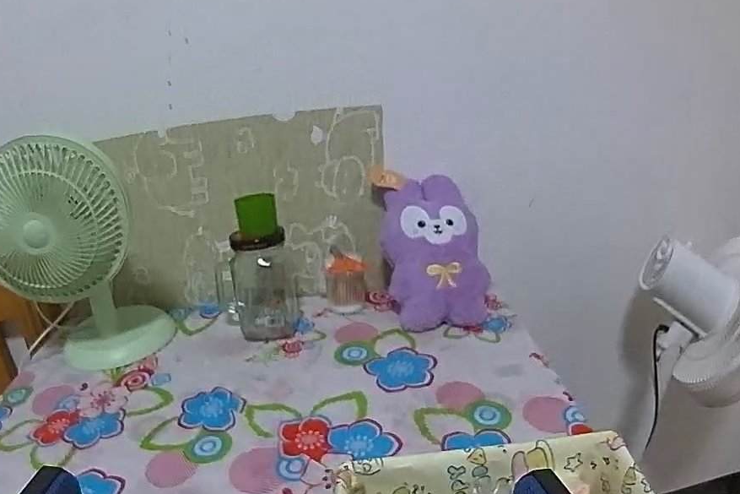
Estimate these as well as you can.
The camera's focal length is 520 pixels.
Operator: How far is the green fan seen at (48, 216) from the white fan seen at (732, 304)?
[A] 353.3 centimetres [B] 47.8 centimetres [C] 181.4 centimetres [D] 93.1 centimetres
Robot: D
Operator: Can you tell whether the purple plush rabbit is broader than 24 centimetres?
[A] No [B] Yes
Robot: A
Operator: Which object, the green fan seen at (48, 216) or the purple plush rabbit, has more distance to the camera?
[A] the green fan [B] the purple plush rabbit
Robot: B
